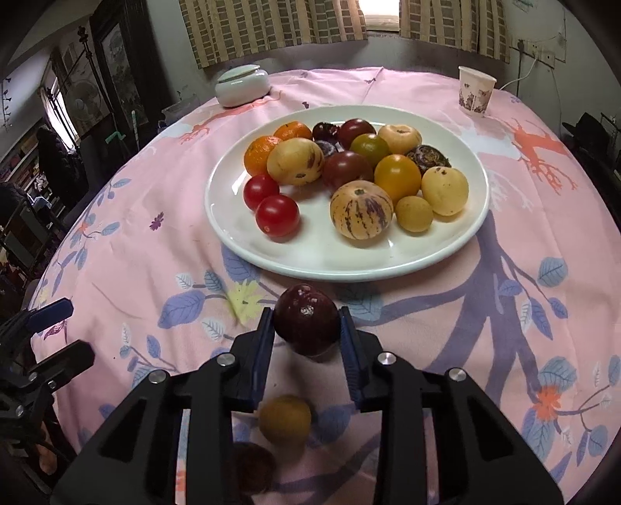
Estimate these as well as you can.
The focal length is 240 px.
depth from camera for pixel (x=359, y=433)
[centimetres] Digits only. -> 10
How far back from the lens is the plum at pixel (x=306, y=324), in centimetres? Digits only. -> 11
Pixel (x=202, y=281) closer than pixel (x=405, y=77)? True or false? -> true
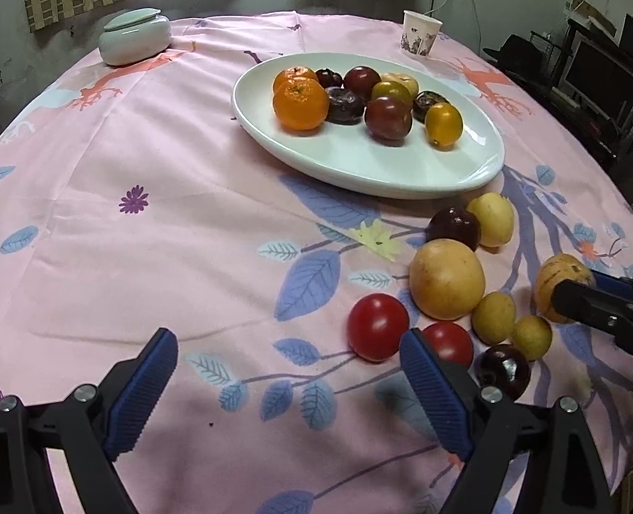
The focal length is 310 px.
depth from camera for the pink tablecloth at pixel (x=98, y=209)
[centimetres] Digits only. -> 18
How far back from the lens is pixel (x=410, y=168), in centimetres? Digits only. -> 23
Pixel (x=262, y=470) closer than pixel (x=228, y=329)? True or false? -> true
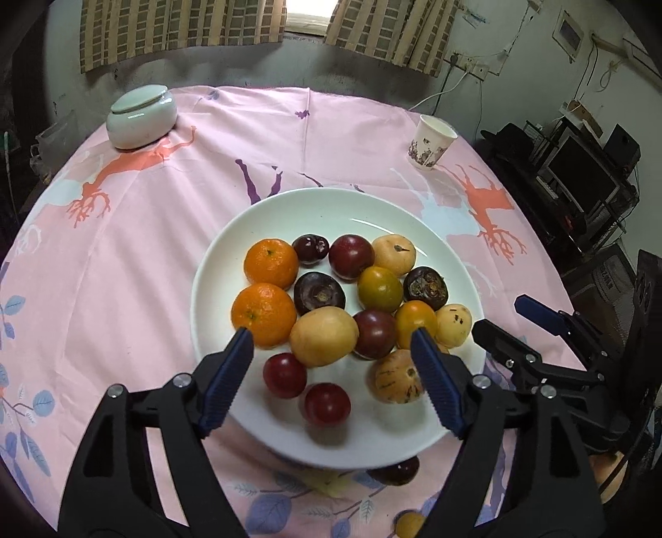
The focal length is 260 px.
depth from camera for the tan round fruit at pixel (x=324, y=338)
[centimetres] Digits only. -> 15
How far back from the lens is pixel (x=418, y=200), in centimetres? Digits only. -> 35
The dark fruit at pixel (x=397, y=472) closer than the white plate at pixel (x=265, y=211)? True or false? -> true
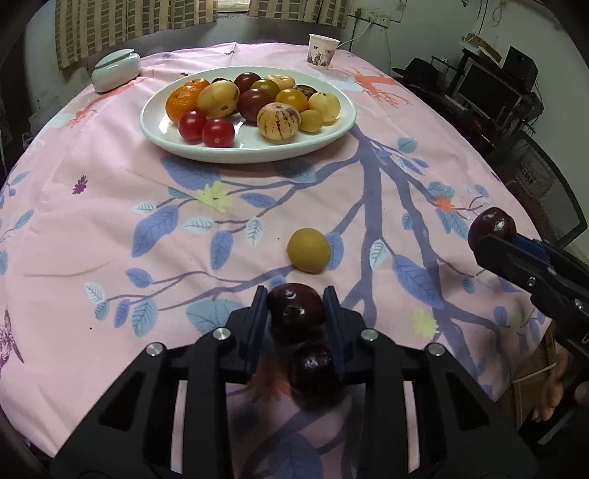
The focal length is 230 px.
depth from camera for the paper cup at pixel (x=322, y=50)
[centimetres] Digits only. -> 38
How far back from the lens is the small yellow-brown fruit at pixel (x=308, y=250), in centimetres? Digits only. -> 13
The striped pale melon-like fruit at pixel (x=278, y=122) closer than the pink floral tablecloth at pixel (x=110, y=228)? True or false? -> false
